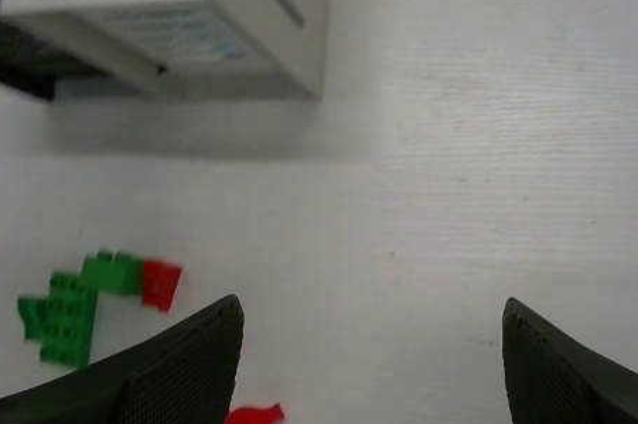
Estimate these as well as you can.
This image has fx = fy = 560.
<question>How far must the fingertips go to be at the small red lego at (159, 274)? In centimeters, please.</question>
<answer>24.5 centimeters.</answer>
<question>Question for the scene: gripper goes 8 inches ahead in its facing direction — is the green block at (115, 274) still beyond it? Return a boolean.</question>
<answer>False</answer>
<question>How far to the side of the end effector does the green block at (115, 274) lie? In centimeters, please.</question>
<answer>Left by 16.6 centimeters.</answer>
